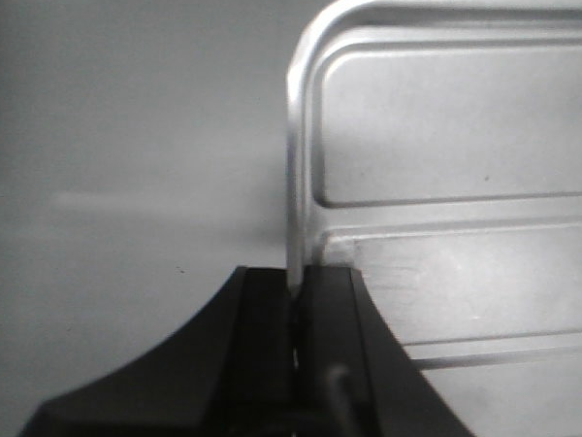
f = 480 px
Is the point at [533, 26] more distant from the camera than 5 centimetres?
Yes.

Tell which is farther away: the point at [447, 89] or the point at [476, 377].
The point at [476, 377].

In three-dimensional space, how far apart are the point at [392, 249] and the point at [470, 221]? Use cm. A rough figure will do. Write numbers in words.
Two centimetres.

